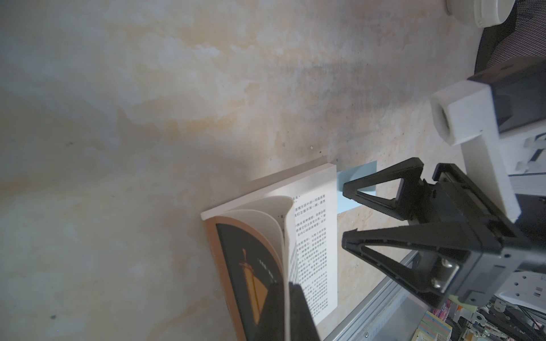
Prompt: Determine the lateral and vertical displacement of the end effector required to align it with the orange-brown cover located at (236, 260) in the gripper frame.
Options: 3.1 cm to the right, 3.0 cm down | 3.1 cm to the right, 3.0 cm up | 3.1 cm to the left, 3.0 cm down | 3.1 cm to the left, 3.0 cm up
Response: 3.1 cm to the left, 3.0 cm down

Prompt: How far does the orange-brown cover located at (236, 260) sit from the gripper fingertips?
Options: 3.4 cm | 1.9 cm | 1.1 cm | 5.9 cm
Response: 5.9 cm

